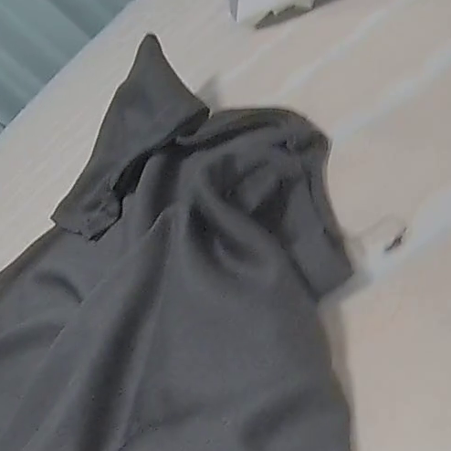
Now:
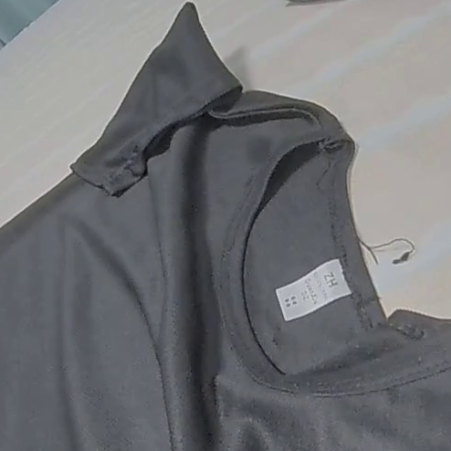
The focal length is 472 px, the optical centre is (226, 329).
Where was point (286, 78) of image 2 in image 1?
[255, 94]
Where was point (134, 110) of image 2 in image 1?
[105, 150]
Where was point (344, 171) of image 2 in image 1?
[320, 168]
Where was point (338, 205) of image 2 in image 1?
[318, 204]
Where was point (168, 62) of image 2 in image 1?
[133, 95]
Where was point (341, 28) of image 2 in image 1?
[308, 37]
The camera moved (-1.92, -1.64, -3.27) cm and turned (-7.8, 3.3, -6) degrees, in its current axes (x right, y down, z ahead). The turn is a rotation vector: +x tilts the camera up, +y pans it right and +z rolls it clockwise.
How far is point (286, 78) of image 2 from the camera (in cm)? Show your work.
In image 1: (255, 94)
Lens distortion: too large to triangulate
Depth by eye ≈ 28.9 cm
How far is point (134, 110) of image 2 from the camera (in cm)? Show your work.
In image 1: (105, 150)
Lens distortion: too large to triangulate
Depth by eye ≈ 31.9 cm
